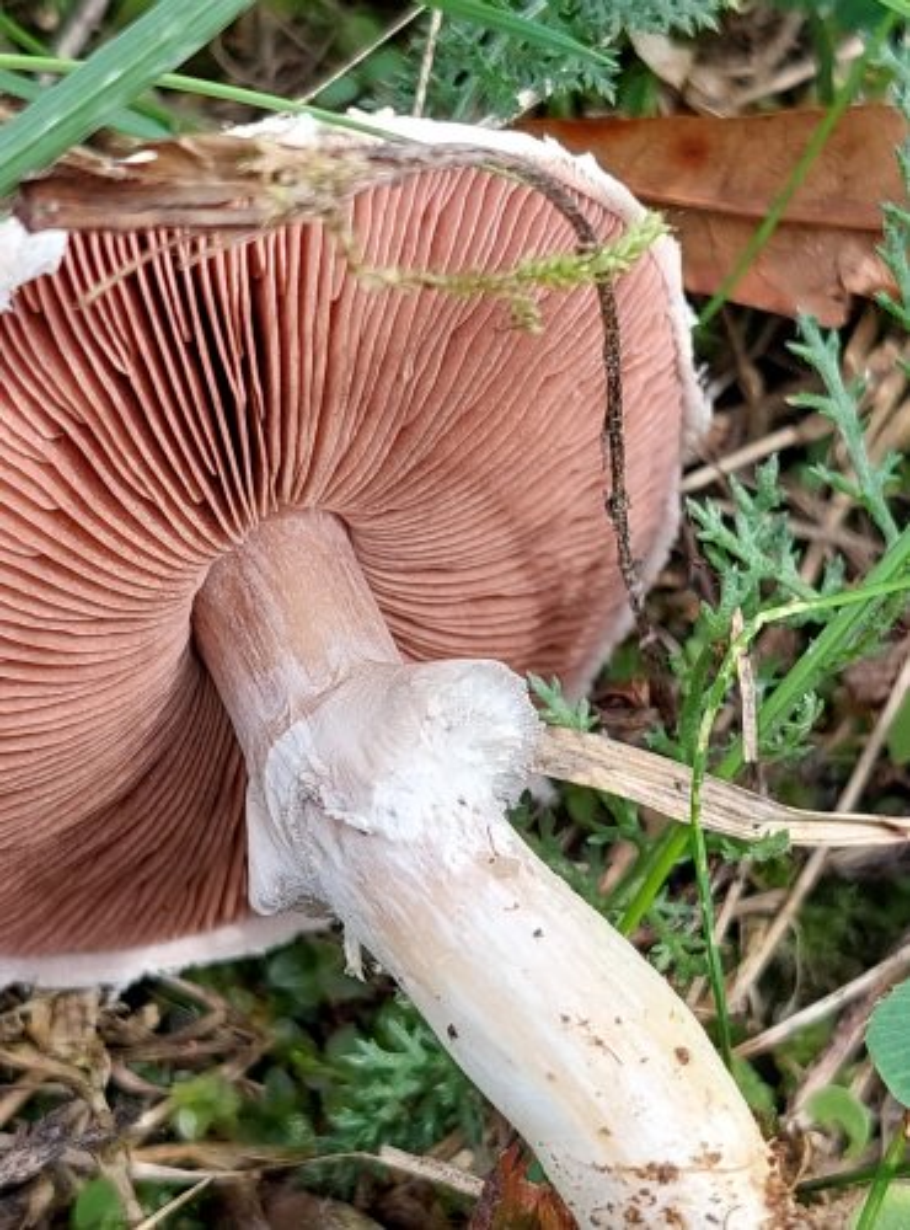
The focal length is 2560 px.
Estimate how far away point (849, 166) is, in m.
0.265
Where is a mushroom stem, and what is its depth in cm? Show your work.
Pixel: (466, 889)
Edges: (225, 559), (712, 1223)
Span in pixels = sqrt((712 - 225)^2 + (1223 - 559)^2) = 823 px
True span: about 7.0 cm
Depth = focal length * true span / span in pixels = 2560 * 7.0 / 823 = 21.8 cm
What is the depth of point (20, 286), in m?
0.188
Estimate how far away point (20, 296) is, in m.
0.189
